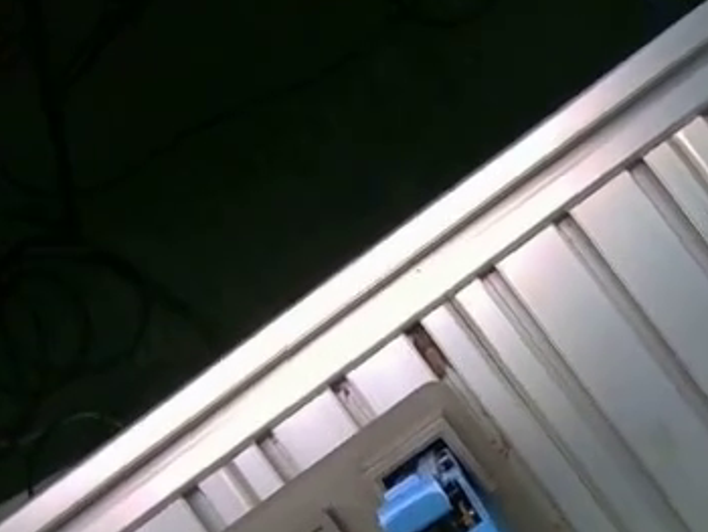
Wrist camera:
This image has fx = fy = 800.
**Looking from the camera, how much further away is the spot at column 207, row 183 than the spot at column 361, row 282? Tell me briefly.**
Something like 88 cm.

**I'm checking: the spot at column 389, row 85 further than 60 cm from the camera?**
Yes.

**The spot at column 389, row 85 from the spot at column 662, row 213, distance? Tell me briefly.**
91 cm or so.

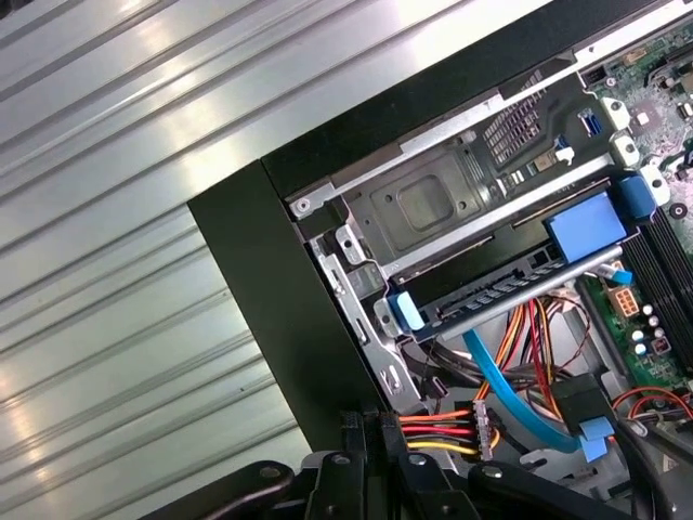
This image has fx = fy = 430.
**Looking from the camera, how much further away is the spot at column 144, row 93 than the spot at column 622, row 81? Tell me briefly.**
Something like 5 cm.

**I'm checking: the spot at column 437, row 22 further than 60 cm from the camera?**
No.

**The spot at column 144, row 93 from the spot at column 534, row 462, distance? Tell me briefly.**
41 cm or so.

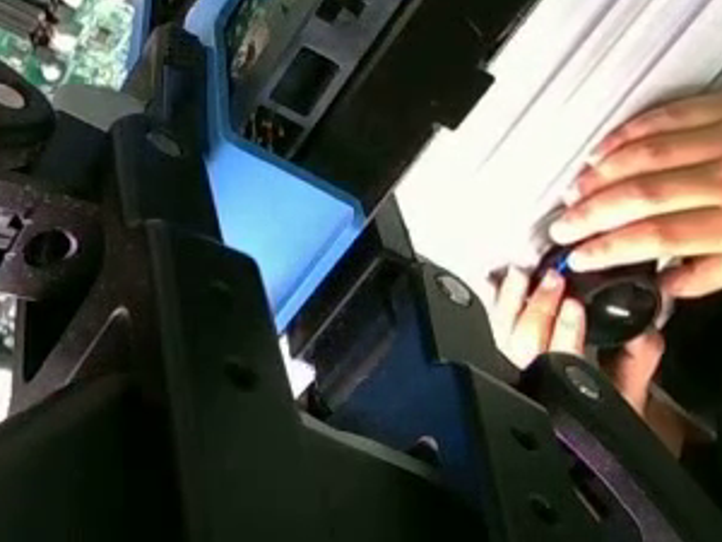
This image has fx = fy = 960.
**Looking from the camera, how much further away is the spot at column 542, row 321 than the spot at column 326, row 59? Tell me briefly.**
Something like 40 cm.

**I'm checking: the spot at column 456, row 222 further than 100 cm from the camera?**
No.

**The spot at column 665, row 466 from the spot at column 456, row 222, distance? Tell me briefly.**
41 cm or so.

